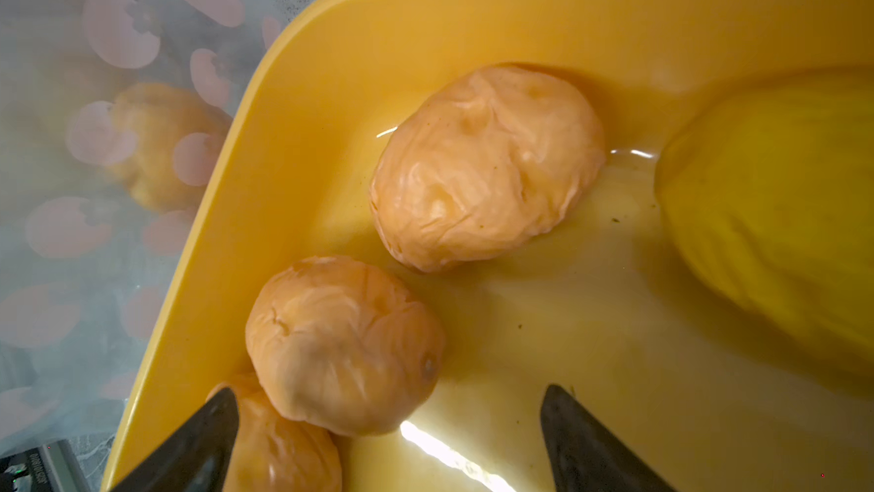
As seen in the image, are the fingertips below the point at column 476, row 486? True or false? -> false
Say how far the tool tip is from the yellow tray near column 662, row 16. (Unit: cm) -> approx. 12.0 cm
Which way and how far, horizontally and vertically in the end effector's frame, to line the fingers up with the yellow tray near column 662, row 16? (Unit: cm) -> right by 6.8 cm, up by 9.3 cm
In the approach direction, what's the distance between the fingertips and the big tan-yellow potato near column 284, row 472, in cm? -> approx. 0.9 cm
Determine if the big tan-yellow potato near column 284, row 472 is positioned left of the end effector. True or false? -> true
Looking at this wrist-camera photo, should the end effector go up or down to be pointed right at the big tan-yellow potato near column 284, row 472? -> down
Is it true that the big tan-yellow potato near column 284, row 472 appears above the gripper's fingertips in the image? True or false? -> false
